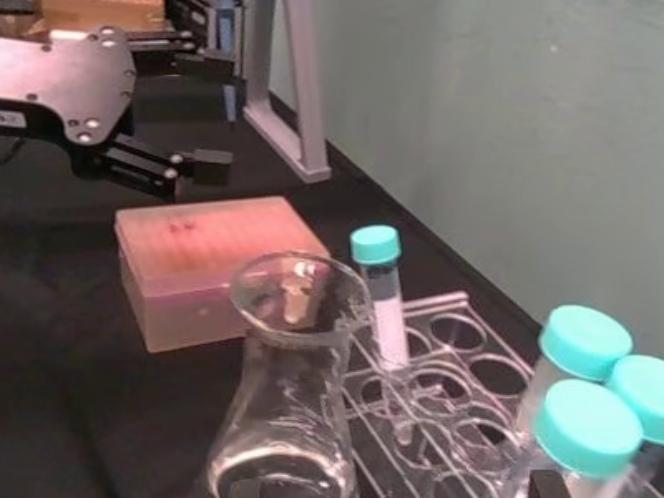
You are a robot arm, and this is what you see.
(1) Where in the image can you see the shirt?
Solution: not in frame
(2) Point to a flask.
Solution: 278,455
